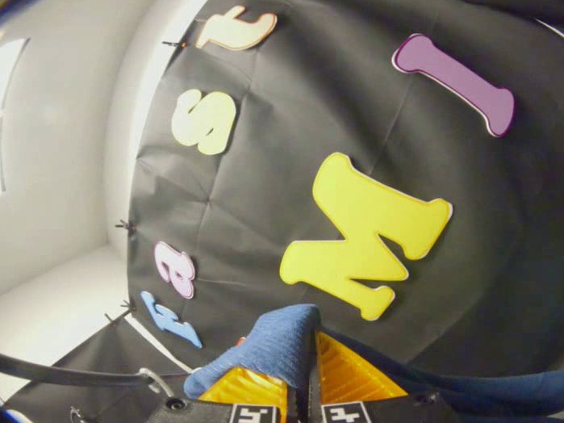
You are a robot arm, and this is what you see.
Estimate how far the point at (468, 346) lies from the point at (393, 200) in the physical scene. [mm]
466mm
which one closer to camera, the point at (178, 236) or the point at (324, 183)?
the point at (324, 183)
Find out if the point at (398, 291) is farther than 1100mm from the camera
no
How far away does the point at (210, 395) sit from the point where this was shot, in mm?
71mm
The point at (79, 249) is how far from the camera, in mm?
1900mm
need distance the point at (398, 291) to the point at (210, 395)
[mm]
516mm
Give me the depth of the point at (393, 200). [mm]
466mm
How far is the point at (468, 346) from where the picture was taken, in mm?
432mm
